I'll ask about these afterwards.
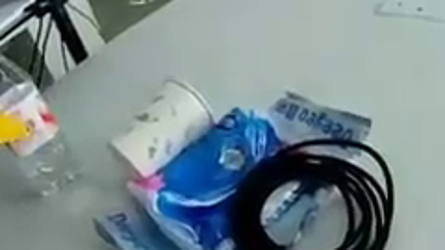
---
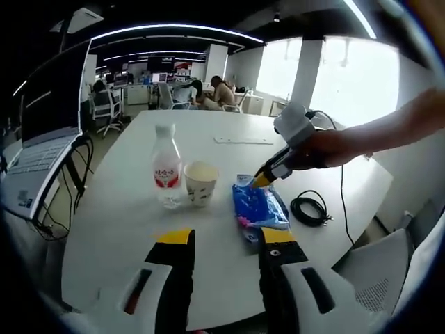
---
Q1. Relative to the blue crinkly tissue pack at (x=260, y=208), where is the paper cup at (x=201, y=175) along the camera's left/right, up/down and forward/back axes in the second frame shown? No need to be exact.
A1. Left 12 cm, up 7 cm and forward 0 cm

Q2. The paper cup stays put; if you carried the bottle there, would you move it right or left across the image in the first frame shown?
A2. Right

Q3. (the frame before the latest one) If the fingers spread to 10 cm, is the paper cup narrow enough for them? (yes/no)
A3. Yes

